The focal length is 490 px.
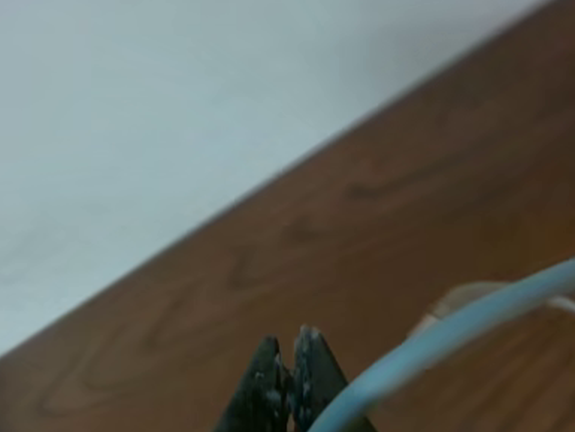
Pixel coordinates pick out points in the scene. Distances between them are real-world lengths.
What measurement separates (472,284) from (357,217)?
13.3cm

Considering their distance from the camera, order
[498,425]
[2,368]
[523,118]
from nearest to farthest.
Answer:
[498,425] → [523,118] → [2,368]

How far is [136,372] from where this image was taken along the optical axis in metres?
0.575

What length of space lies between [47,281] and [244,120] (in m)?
0.335

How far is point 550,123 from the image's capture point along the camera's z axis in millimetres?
449

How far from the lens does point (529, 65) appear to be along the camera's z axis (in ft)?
1.571

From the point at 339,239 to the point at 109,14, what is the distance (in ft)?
0.984

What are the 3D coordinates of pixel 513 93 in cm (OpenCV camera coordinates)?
(22.1, -12.0, 47.6)

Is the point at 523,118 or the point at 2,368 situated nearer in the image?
the point at 523,118

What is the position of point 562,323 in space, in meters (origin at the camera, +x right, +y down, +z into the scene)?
(0.219, 0.086, 0.390)

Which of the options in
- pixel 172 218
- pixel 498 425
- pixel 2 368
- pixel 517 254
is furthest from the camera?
pixel 2 368

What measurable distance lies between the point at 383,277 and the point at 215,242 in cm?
21.4

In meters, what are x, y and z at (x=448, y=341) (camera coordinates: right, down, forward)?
(0.140, 0.109, 0.425)

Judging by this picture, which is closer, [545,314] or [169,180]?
[545,314]

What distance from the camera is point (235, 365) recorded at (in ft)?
1.691

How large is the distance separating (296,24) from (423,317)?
0.287m

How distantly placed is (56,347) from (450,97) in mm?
591

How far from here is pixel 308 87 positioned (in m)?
0.492

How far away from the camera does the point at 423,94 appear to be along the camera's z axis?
0.524 metres

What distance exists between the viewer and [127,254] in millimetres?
615

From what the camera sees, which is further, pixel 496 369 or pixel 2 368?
pixel 2 368

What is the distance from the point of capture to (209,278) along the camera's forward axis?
572 millimetres

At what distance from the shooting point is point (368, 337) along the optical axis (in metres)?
0.460
